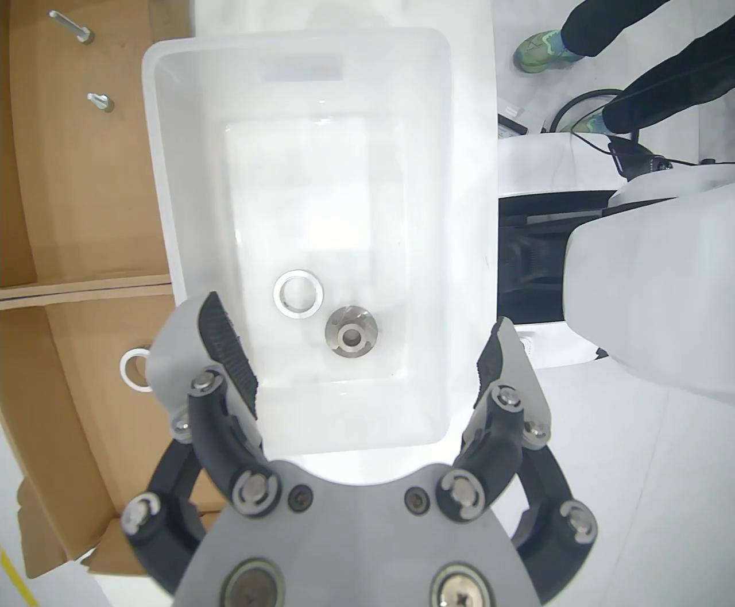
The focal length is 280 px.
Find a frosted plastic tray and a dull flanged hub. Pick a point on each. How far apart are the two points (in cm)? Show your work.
Frosted plastic tray: at (159, 171), depth ≈ 17.2 cm
Dull flanged hub: at (350, 335), depth ≈ 28.5 cm
Difference in the image plane ≈ 16.9 cm
Depth difference = 28.5 - 17.2 = 11.3 cm
Total distance = √(difference in the image plane² + depth difference²) = √(16.9² + 11.3²) = 20.3 cm
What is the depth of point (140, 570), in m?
0.28
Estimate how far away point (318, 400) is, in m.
0.30
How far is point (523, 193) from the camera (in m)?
0.60
